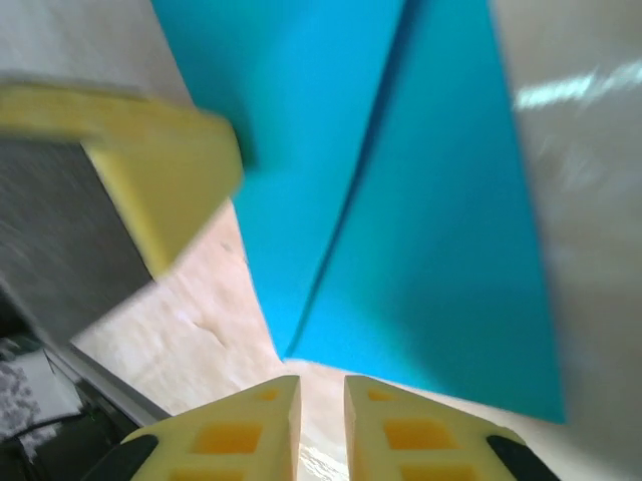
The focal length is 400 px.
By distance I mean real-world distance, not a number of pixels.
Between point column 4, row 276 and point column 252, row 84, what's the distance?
It's about 3.0 inches.
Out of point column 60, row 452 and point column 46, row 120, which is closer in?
I'd say point column 46, row 120.
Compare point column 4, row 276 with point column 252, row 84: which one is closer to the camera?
Point column 4, row 276 is nearer the lens.
